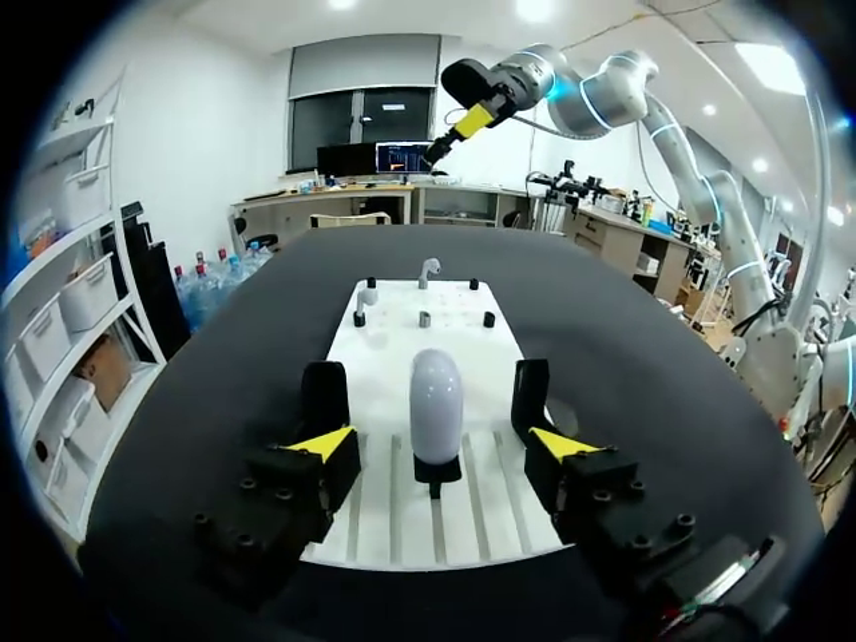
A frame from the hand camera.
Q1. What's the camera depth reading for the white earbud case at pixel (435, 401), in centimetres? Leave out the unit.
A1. 11.6

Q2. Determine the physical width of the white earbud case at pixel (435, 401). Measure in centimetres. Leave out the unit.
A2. 2.2

